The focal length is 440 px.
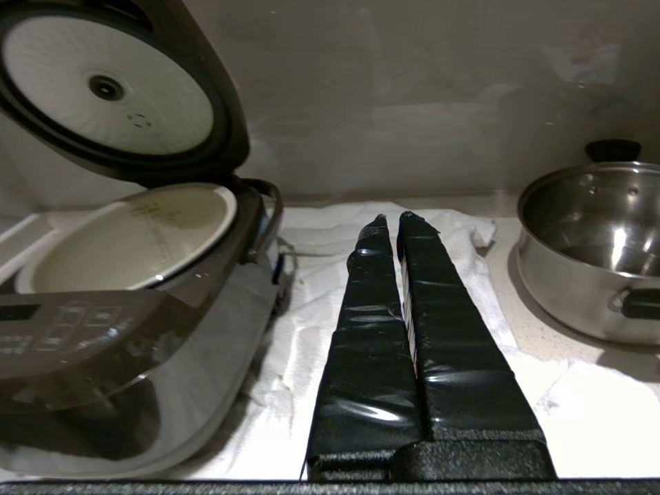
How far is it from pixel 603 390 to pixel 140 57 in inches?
19.79

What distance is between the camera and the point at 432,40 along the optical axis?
619mm

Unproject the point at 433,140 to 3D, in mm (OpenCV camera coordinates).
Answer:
(167, -171, 698)

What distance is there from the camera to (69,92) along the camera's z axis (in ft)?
1.623

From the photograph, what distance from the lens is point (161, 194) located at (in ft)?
1.953

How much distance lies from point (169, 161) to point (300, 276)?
9.03 inches

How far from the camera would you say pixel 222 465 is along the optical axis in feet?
1.419

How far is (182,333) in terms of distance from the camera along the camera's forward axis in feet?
1.230

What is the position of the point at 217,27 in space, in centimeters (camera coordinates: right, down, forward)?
(-17.0, -33.7, 69.3)

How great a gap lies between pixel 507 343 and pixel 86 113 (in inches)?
21.16

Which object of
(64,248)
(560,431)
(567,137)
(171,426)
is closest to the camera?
(560,431)

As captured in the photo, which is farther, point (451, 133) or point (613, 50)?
point (451, 133)

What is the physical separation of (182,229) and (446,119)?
1.383 ft

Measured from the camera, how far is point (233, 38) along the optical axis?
2.282ft

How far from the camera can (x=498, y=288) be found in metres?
0.565

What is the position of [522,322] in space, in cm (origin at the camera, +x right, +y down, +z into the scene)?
(23.2, 9.0, 51.3)

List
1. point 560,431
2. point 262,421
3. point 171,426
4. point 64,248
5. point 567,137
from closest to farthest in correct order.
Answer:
point 560,431 → point 171,426 → point 262,421 → point 64,248 → point 567,137

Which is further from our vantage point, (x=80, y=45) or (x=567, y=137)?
(x=567, y=137)

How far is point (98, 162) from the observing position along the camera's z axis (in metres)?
0.581

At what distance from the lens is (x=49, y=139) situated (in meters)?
0.549

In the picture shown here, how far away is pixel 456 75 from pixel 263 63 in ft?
0.978

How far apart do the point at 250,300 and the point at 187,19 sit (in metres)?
0.277

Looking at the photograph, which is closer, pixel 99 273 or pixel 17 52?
pixel 17 52
